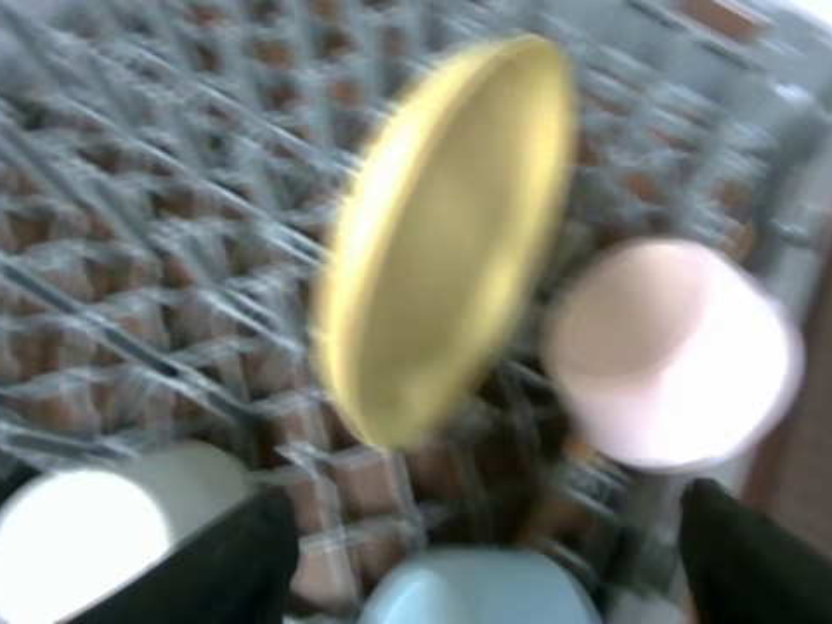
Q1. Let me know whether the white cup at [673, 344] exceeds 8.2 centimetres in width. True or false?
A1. true

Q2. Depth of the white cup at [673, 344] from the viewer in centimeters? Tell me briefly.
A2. About 24.7 centimetres from the camera.

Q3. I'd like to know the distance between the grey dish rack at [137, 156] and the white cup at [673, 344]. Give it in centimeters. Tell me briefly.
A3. That's roughly 33.6 centimetres.

